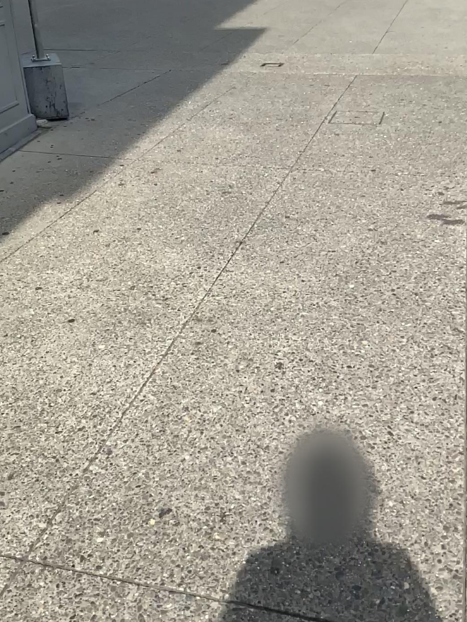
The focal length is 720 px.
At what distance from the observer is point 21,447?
7.68ft

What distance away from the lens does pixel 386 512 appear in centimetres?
203

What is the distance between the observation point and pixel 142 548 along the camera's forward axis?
1.95 metres

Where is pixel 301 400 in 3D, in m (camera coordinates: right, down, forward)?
(0.24, 0.31, 2.51)

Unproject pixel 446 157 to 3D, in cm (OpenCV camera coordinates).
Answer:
(139, -100, 462)

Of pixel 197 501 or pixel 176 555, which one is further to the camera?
pixel 197 501

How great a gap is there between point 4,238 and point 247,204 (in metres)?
1.35

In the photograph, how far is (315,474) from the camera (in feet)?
7.15

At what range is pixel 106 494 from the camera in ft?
7.02

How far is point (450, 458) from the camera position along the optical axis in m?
2.20

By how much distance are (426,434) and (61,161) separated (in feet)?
11.5

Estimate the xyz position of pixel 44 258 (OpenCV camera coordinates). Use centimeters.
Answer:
(-94, -26, 362)

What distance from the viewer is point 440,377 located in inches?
101

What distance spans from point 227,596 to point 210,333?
1.27 meters

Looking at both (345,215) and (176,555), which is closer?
(176,555)

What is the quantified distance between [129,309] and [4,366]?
1.94ft

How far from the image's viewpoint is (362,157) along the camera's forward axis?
469 cm

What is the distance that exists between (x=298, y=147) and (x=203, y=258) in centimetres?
174

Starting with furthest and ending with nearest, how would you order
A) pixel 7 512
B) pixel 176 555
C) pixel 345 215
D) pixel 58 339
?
pixel 345 215, pixel 58 339, pixel 7 512, pixel 176 555

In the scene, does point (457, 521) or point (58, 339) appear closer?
point (457, 521)

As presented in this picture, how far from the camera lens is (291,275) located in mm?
3333

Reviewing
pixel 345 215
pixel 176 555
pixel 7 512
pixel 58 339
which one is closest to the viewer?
pixel 176 555

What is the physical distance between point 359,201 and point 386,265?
82 cm
